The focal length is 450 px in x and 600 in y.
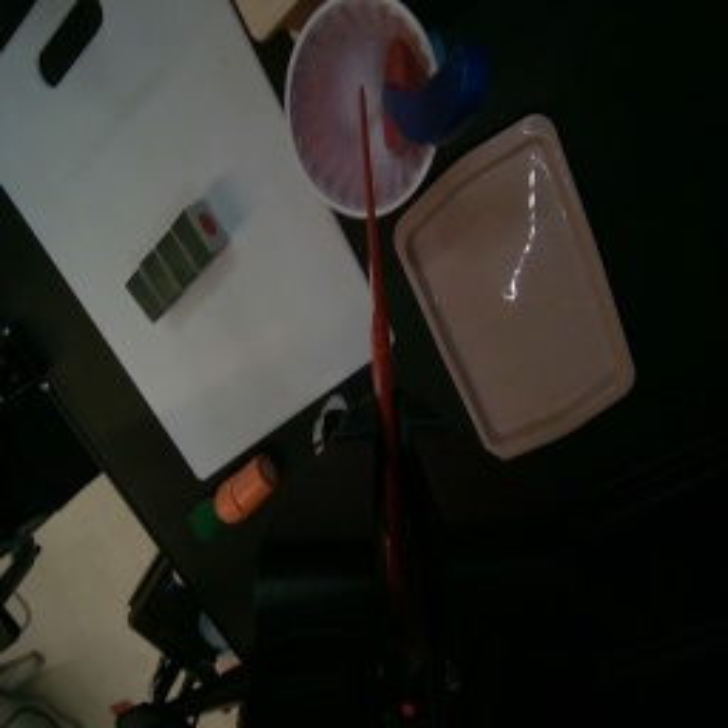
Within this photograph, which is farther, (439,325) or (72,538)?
(72,538)

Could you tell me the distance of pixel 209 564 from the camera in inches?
23.00

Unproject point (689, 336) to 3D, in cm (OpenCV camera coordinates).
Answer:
(29.7, -1.9, 40.6)

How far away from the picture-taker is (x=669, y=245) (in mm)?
383

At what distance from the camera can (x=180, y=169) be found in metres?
0.416

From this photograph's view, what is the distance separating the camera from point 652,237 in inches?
15.05

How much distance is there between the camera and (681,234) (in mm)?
379

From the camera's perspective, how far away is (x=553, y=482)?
18.64 inches

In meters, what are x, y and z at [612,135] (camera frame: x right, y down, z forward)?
(0.202, -0.141, 0.361)

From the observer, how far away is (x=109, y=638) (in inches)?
70.95

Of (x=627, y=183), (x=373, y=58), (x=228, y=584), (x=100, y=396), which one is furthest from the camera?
(x=228, y=584)

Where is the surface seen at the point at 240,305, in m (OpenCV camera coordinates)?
(-0.129, -0.045, 0.454)

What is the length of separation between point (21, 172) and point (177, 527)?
34.3 centimetres

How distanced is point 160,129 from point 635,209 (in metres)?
0.425

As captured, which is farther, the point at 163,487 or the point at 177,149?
the point at 163,487

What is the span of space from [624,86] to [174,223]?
38.4 cm

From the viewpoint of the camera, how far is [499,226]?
396 mm

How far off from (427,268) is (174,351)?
0.280m

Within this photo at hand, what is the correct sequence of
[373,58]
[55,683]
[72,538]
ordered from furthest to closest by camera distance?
[55,683], [72,538], [373,58]

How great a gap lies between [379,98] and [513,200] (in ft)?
0.440

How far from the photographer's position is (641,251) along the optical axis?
1.272ft

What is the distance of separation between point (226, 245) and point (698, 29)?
0.412 metres
